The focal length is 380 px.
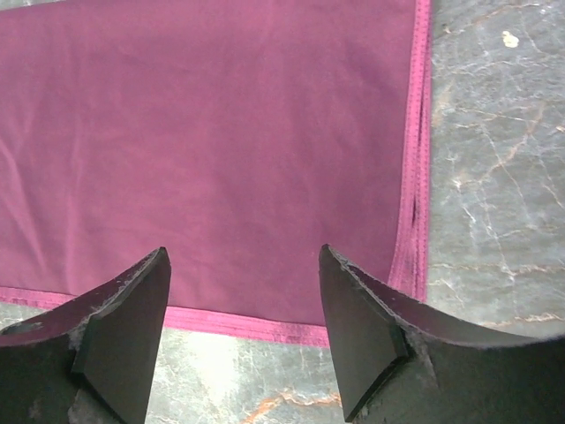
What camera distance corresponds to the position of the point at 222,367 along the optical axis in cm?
25.6

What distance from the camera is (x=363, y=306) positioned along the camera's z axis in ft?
0.308

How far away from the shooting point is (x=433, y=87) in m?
0.235

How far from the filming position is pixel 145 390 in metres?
0.110

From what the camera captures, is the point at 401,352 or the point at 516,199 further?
the point at 516,199

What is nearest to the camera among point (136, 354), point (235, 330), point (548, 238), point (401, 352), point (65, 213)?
point (401, 352)

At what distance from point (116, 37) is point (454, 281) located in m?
0.288

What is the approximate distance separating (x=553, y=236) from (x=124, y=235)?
270mm

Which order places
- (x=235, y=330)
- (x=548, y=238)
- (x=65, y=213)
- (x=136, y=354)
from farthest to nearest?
(x=65, y=213) → (x=235, y=330) → (x=548, y=238) → (x=136, y=354)

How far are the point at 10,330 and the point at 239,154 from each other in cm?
19.9

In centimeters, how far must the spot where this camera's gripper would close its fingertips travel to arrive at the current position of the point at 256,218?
10.7

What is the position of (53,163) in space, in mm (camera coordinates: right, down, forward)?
(-183, -39, 288)

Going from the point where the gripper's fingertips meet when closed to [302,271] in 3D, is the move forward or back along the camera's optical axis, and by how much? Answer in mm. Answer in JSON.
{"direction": "forward", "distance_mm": 99}

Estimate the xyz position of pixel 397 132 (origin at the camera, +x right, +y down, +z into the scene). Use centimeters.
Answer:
(6.9, -4.9, 23.9)

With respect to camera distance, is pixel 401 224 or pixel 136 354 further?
pixel 401 224

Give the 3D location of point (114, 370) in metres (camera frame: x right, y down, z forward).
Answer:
(-0.038, 0.036, 0.083)

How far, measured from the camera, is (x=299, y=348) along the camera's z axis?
0.810 ft

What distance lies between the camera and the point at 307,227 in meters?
0.248

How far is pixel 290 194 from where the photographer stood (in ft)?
0.822

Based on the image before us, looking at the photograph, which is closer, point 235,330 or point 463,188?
point 463,188

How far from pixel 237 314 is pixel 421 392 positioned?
202mm

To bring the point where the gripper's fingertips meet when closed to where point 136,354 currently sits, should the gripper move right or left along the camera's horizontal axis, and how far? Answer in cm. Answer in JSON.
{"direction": "left", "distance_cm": 2.4}

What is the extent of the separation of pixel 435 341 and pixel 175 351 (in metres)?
0.237

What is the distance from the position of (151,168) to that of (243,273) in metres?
0.102

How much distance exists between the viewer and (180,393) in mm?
262

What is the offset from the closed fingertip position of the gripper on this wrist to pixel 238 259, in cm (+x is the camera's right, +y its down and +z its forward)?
(-1.5, 1.5, 10.8)

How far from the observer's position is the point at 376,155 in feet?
0.790
